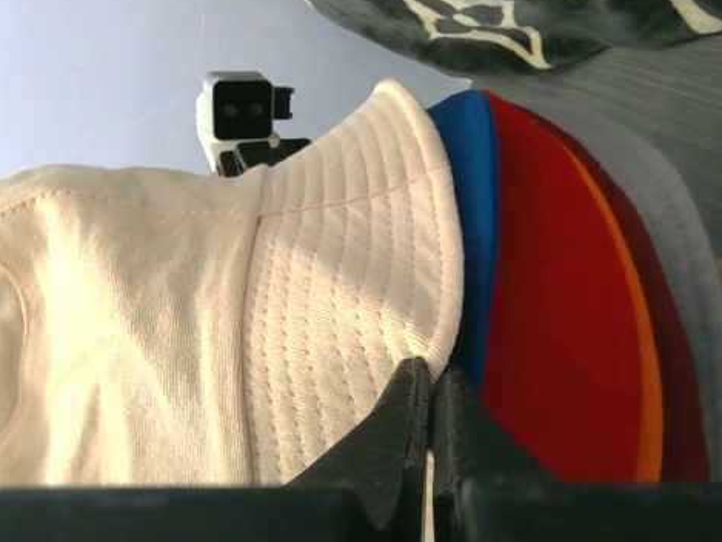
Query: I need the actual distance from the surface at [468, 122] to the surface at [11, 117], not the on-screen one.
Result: Best guess: 29.7 in.
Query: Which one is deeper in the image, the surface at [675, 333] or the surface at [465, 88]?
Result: The surface at [465, 88] is more distant.
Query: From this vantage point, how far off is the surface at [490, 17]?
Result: Around 17.6 in.
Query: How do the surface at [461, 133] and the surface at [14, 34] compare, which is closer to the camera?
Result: The surface at [461, 133] is the nearer one.
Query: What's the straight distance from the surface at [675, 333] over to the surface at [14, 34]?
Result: roughly 31.4 in
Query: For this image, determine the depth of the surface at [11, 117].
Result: Its depth is about 31.4 in.
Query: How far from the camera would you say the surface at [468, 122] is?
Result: Maybe 7.2 in.
